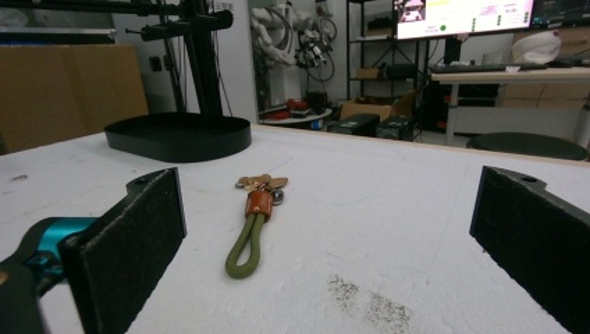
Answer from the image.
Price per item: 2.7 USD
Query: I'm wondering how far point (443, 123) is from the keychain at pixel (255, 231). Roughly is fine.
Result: 2722 mm.
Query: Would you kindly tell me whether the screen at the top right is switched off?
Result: No, the screen is lit up.
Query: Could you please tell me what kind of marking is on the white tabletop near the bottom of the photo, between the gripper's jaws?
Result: Dark speckled smudges
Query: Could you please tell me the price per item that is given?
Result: 2.7 USD
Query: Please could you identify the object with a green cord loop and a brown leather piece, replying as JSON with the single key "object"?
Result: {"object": "keychain"}
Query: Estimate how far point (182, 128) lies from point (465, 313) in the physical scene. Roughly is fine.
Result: 554 mm.
